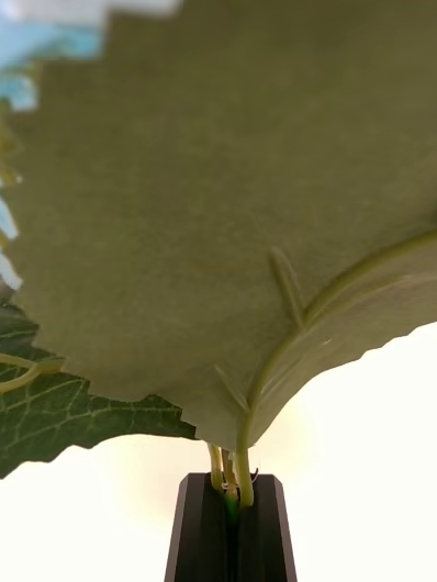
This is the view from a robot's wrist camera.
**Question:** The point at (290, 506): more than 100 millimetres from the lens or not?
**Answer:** Yes.

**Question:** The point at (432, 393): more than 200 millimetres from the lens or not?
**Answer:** Yes.

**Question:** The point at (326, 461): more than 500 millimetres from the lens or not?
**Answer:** No.

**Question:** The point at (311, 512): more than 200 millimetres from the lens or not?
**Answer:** Yes.

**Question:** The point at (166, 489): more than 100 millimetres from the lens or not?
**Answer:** Yes.

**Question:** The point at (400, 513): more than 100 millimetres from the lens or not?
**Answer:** Yes.

